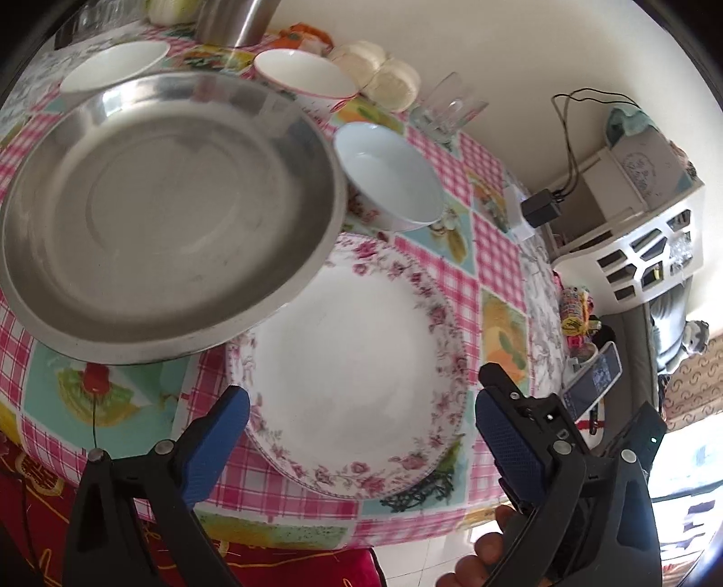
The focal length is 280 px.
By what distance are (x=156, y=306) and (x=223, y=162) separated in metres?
0.113

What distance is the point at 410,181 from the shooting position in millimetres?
246

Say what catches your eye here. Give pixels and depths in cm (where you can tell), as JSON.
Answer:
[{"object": "pale blue bowl", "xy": [389, 181], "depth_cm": 24.3}, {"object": "floral-rimmed white plate", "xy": [357, 389], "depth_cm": 18.8}, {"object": "pink-rimmed bowl", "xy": [307, 77], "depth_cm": 22.4}, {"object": "large steel dish", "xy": [167, 212], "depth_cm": 13.2}, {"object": "white basket", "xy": [646, 253]}, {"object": "white bowl", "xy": [113, 63]}]

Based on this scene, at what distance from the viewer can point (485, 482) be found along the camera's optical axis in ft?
0.743

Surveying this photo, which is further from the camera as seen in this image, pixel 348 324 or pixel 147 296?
pixel 348 324

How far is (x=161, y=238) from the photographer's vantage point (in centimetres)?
12.6

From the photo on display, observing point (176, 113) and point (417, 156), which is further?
point (417, 156)

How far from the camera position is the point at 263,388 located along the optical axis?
0.501 feet

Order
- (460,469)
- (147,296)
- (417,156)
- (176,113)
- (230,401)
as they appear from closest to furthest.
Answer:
(230,401) → (147,296) → (176,113) → (460,469) → (417,156)

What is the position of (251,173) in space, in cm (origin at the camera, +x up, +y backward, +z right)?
(9.8, -17.0, -7.8)

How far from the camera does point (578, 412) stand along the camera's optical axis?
0.342m

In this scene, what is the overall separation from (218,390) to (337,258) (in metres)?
0.123

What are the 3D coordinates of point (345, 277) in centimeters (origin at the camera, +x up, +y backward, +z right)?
(2.4, -20.7, -1.2)

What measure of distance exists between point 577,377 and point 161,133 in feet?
1.994

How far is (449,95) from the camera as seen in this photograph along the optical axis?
31.4 cm

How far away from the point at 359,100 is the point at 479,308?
1.085 ft

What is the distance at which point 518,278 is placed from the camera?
1.237 ft

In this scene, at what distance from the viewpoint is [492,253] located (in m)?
0.352
